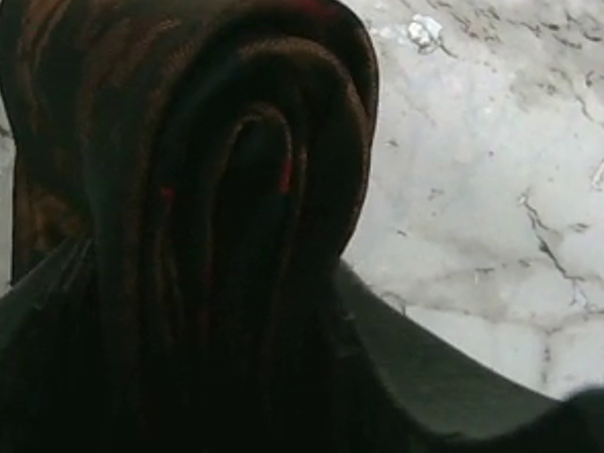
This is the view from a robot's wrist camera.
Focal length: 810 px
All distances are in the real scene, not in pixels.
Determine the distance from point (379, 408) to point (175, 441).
0.051 meters
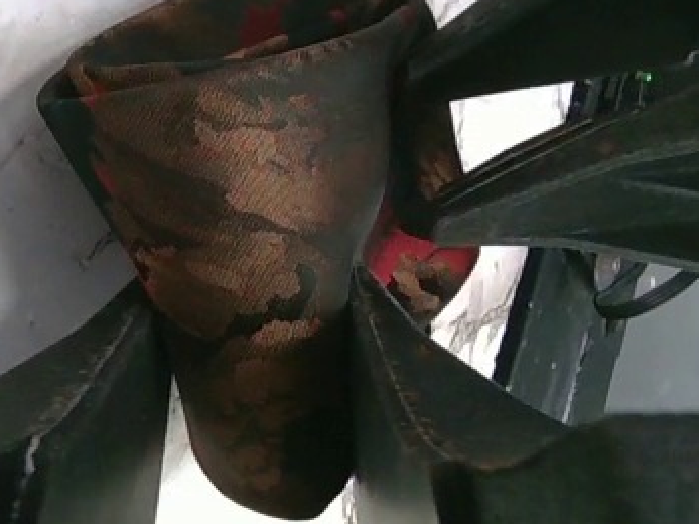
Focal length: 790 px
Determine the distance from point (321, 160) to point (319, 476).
0.051 meters
